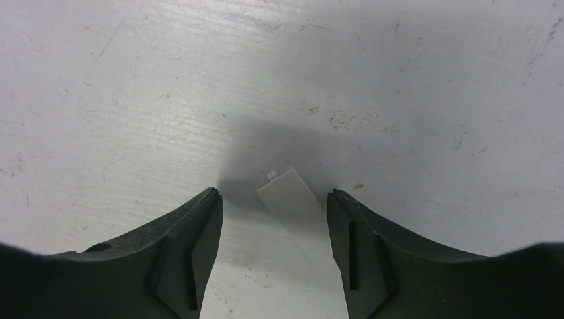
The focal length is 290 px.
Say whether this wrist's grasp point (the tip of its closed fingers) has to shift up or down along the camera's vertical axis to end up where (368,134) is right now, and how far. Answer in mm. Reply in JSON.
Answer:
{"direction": "up", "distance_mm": 30}

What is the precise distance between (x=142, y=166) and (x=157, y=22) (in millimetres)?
72

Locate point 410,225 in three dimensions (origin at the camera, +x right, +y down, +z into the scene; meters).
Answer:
(0.070, 0.036, 0.154)

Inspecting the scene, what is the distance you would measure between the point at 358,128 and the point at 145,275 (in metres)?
0.106

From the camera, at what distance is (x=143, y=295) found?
0.063 meters

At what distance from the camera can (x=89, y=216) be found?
0.552 ft

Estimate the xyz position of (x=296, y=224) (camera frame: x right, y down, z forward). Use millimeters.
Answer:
(9, 36, 159)

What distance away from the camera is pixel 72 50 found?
13.3 cm

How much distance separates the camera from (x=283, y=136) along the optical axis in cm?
14.1

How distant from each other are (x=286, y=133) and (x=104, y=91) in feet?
0.297

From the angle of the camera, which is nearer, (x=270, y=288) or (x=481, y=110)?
(x=481, y=110)

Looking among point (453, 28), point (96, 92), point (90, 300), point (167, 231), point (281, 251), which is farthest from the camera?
point (281, 251)

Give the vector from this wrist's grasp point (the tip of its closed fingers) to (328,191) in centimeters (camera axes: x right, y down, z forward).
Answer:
(2.8, -0.1, 0.0)

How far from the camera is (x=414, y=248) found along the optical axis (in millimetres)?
72

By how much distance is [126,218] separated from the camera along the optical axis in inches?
6.56

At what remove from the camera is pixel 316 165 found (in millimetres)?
145

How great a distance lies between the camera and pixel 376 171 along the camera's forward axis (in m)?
0.144

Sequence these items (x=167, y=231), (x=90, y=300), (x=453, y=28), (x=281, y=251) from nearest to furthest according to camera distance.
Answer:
(x=90, y=300) < (x=167, y=231) < (x=453, y=28) < (x=281, y=251)

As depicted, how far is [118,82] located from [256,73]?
67 mm

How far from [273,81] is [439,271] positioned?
0.340ft

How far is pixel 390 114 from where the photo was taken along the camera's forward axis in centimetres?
13.2

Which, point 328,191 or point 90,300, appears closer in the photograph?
point 90,300

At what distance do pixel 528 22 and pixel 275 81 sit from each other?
0.105 metres

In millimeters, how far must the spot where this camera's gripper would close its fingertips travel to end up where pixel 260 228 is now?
25

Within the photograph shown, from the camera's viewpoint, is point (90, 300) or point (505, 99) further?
point (505, 99)

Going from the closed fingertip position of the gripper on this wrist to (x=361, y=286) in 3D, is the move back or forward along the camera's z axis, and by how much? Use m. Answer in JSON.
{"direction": "back", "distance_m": 0.058}

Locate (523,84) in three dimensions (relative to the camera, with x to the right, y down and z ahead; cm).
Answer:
(10.5, -3.2, 12.3)
